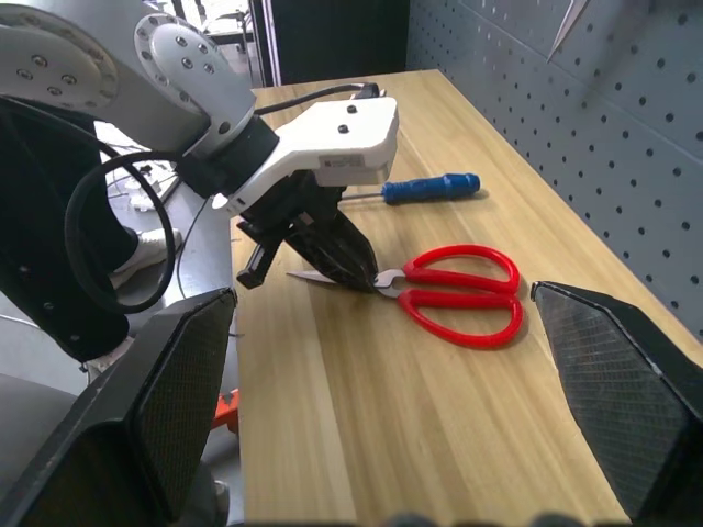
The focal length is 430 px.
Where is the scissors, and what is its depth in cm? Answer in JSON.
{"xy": [499, 296], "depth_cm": 29.5}
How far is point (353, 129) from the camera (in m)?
0.229
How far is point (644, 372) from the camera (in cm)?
6.6
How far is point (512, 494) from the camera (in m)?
0.217
